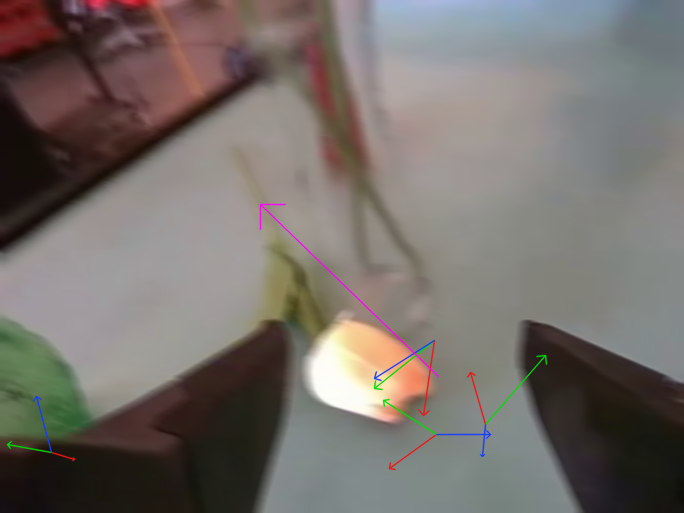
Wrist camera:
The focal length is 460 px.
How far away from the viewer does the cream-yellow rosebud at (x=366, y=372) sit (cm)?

17.7 cm

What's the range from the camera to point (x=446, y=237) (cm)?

26.0 cm

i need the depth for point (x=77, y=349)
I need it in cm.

26.7 cm

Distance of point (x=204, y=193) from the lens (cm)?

36.6 cm

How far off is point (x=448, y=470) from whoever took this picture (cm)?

16.6 cm

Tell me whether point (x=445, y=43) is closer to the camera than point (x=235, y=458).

no

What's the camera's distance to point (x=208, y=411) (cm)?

6.6 cm

